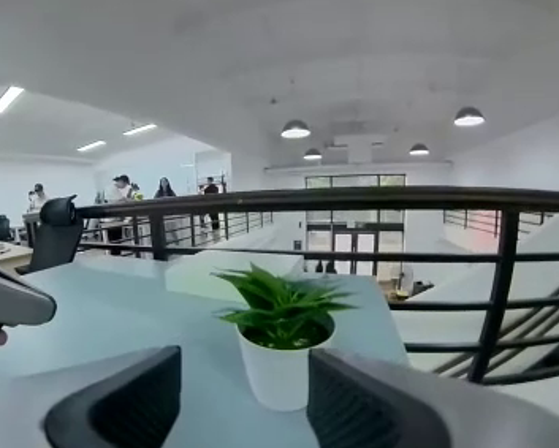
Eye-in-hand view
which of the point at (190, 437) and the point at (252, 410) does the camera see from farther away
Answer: the point at (252, 410)
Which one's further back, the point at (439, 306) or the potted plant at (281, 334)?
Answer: the point at (439, 306)
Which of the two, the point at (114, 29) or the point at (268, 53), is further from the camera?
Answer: the point at (268, 53)
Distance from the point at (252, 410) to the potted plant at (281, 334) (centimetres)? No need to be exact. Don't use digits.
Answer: ten centimetres
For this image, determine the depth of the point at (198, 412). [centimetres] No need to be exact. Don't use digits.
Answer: twenty-one centimetres
